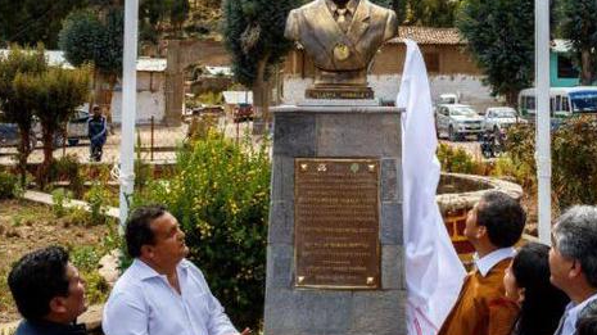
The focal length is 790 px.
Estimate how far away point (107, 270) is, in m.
7.758
